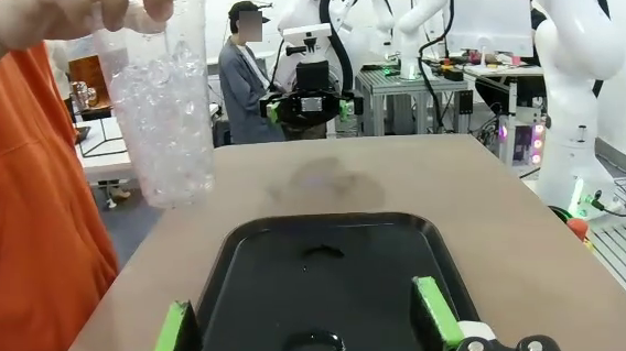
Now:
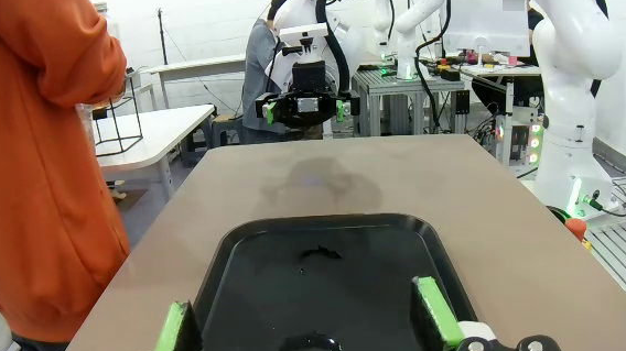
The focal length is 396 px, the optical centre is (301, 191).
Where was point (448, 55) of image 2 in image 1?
[451, 55]
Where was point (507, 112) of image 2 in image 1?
[510, 112]
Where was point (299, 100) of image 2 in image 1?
[303, 100]
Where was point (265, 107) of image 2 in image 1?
[269, 106]
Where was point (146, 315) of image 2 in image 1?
[150, 312]
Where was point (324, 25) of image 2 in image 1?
[328, 25]
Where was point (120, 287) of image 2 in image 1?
[125, 285]
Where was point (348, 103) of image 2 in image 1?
[352, 103]
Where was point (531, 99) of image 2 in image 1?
[534, 99]
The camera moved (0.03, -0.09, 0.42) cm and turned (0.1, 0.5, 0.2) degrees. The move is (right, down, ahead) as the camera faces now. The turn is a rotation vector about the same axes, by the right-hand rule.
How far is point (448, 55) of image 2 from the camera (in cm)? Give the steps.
Same point in image 1: (451, 55)
Lens distortion: too large to triangulate
Estimated depth ≈ 263.1 cm
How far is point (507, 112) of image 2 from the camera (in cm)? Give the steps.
Same point in image 1: (510, 112)
Lens distortion: too large to triangulate
Estimated depth ≈ 234.7 cm
